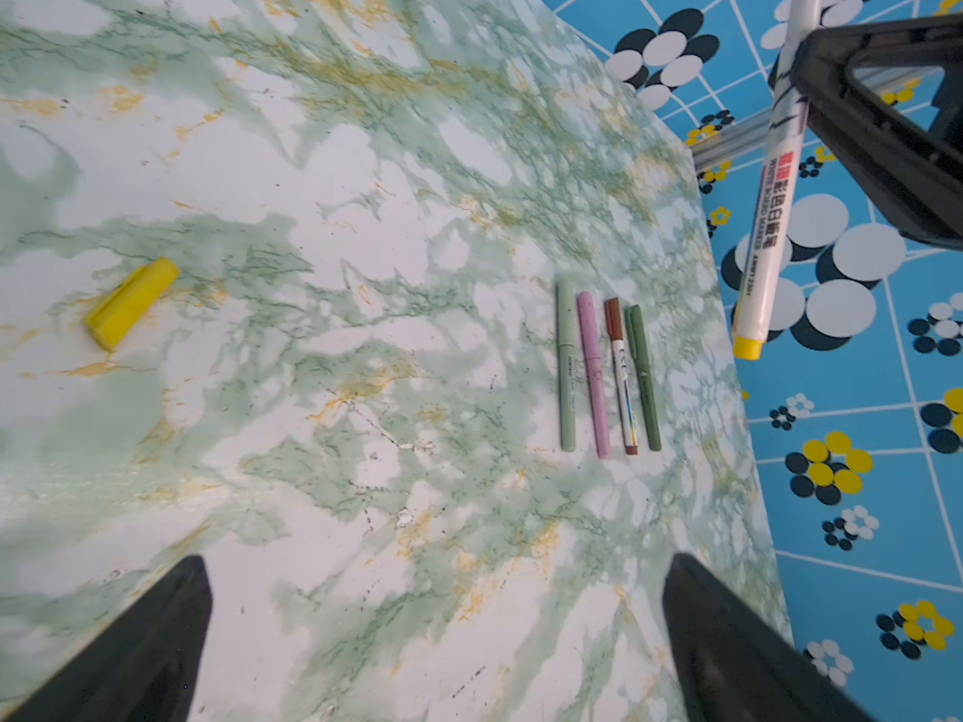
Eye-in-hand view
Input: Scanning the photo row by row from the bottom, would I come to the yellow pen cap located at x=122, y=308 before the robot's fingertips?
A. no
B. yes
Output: A
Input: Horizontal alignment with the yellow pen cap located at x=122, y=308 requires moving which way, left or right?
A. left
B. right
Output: A
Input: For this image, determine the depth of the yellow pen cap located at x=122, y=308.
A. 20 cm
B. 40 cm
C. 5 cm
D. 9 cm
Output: A
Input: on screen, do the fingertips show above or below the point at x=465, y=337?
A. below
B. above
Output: A
